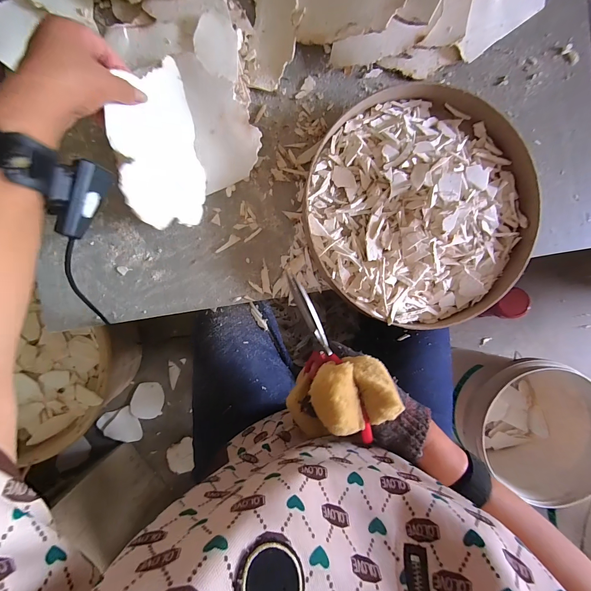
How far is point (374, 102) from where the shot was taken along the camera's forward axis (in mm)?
393

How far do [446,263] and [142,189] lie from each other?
0.396m

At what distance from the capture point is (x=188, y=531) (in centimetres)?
16.3

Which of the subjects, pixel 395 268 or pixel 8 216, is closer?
pixel 8 216

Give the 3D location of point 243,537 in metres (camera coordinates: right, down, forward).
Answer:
(-0.026, 0.123, 0.152)

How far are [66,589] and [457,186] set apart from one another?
1.604 feet

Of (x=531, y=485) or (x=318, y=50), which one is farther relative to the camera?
(x=531, y=485)

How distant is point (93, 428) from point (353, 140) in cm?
112.8

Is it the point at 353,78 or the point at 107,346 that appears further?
the point at 107,346

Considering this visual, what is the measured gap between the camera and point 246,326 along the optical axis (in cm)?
45.4

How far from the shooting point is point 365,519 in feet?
0.621

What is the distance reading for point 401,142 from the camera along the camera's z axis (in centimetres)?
38.6

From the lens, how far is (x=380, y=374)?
274mm

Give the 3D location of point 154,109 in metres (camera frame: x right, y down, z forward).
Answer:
(-0.161, -0.212, 0.340)

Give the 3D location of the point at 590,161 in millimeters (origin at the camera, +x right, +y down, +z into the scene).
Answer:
(420, -191, 425)

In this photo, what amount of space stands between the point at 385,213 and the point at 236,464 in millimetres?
340

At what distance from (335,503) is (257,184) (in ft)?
1.225

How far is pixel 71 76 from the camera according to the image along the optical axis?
240 millimetres

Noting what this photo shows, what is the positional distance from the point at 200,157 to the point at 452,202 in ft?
1.096

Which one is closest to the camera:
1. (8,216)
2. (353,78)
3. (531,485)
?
(8,216)

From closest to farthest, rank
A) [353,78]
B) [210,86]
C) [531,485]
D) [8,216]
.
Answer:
[8,216]
[210,86]
[353,78]
[531,485]

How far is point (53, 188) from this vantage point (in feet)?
0.791

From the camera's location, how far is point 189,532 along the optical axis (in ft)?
0.532
